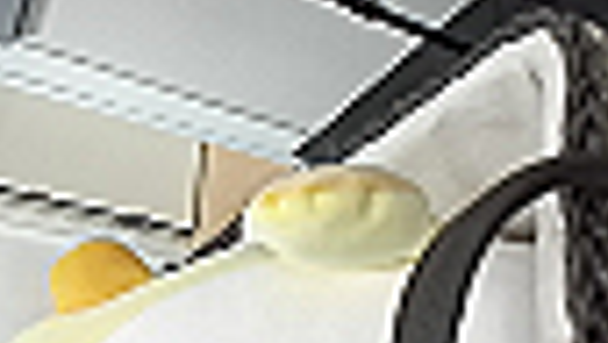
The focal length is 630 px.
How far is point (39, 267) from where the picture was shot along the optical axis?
2963mm

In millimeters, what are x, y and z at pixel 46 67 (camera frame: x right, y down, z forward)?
(-783, -318, 1911)

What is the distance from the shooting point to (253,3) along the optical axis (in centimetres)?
167.9

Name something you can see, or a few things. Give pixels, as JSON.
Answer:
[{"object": "black loop handle", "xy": [540, 253]}]

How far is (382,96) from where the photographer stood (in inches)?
81.60

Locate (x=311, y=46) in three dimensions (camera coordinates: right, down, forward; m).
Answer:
(0.023, -0.371, 1.835)

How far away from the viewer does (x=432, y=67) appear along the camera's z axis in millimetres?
1931

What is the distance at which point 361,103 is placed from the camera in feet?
6.909

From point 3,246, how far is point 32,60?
1.348 meters

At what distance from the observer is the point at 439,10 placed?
170.6cm

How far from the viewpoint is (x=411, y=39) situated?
5.937 ft

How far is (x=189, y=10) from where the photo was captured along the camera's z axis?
67.13 inches

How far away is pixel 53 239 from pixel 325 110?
5.386 ft
